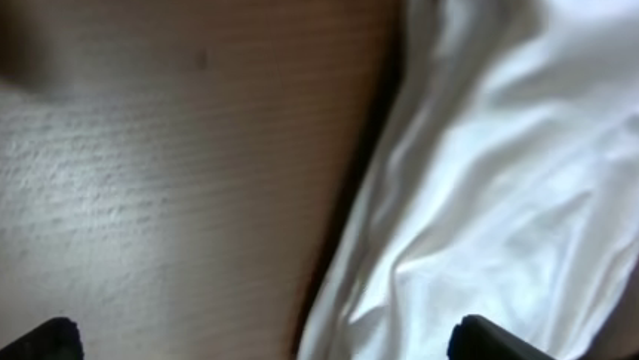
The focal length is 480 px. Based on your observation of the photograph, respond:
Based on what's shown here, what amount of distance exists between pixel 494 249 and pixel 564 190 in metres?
0.036

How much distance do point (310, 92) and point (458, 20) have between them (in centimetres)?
4.9

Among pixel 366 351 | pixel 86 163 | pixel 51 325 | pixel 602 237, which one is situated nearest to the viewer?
pixel 51 325

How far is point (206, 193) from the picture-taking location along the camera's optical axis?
15.6 cm

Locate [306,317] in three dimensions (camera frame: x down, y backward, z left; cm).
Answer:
(6.3, -22.0, 0.7)

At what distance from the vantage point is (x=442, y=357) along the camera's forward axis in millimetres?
198

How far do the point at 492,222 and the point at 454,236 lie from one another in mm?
16

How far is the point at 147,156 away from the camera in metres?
0.139

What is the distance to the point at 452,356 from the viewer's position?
10.0 cm

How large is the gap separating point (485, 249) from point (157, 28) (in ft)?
0.453

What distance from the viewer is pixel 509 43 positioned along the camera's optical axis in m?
0.145

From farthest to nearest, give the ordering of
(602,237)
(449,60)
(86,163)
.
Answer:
(602,237) → (449,60) → (86,163)

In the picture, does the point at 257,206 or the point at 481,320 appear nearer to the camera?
the point at 481,320

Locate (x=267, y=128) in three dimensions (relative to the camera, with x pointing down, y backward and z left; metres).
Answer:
(-0.017, -0.155, 0.017)

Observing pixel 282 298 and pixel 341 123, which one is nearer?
pixel 341 123

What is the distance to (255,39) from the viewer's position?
13.7 centimetres

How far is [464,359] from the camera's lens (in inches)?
3.72

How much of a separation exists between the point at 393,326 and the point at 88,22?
145mm

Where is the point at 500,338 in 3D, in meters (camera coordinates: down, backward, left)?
(0.026, -0.084, -0.030)

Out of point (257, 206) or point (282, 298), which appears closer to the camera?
point (257, 206)

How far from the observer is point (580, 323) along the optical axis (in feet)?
0.762

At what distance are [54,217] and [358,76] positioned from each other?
105 mm

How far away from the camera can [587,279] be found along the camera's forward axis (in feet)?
0.730
